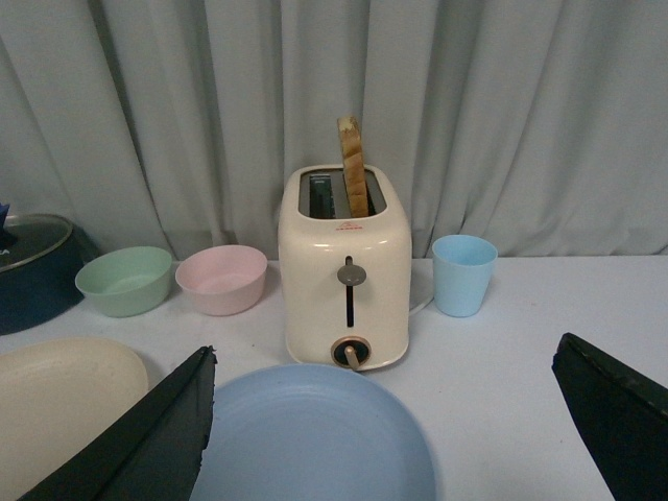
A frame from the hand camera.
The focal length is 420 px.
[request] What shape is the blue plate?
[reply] Round
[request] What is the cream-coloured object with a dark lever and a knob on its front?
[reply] It is a toaster.
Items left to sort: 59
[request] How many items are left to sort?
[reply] 59 items
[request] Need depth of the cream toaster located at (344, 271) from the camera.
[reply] 354 mm
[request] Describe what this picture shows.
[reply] A cream toaster with a slice of bread sticking out stands on a white table among plates, bowls, a blue cup and a dark pot, with a grey curtain behind and dark gripper fingers at the edges.
